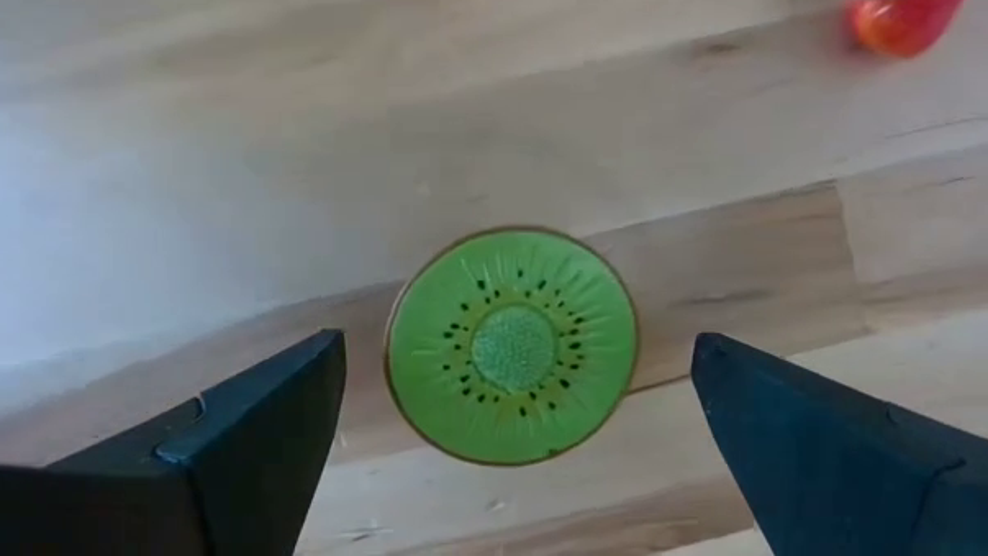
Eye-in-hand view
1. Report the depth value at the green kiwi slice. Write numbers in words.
four inches
